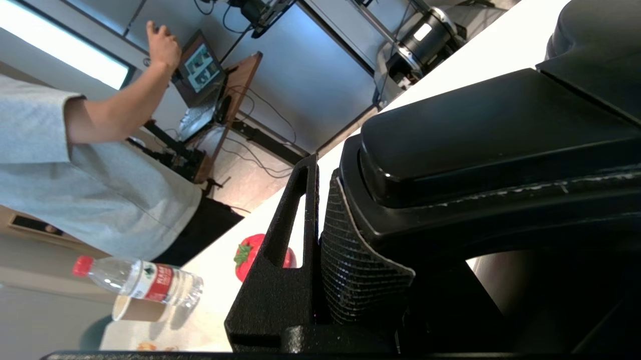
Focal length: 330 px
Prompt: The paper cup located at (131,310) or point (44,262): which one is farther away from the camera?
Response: point (44,262)

